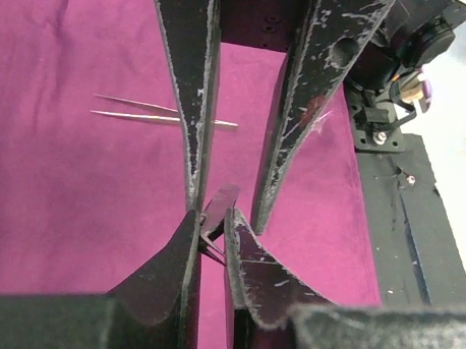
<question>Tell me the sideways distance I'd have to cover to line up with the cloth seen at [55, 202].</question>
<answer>Left: 121 millimeters.</answer>
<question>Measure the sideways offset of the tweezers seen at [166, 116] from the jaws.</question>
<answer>Left: 43 millimeters.</answer>
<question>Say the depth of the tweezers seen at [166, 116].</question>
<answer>400 millimeters.</answer>
